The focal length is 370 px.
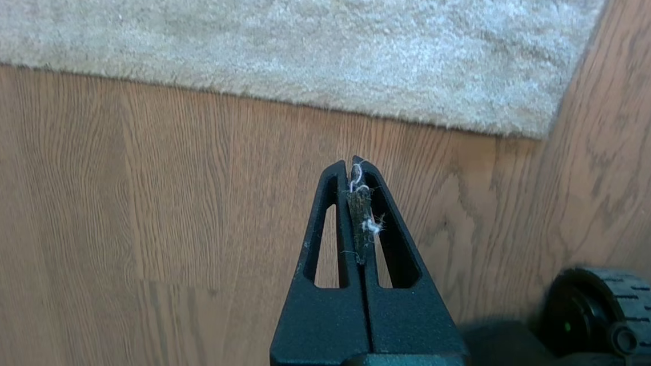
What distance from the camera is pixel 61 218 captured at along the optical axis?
1.610 feet

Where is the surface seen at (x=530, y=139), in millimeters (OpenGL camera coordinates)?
(237, 51, -436)

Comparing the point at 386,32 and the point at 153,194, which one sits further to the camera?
the point at 153,194

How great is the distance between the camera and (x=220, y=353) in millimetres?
575

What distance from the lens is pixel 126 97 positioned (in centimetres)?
42.5

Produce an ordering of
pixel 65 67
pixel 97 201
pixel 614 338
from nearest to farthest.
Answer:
pixel 614 338, pixel 65 67, pixel 97 201

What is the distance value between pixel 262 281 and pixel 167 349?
213mm

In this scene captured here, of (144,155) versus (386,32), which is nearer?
(386,32)

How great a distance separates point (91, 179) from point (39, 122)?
87 millimetres

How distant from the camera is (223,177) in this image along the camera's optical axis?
46.0 cm

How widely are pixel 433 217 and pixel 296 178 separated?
18.2cm

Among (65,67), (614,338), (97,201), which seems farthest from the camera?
(97,201)

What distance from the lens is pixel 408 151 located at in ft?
1.456

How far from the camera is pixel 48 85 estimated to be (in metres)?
0.421

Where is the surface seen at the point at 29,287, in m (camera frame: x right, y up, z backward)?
(-0.448, -0.158, -0.540)

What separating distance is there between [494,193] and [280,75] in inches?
11.57

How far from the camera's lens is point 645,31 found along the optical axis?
0.389 meters

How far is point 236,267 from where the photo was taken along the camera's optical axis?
1.683 ft

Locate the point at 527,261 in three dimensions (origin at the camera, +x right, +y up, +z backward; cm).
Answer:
(27.0, -10.6, -49.8)

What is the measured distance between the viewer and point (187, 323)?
554mm

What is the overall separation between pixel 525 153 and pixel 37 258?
67.4cm

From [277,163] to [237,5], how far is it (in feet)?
0.576
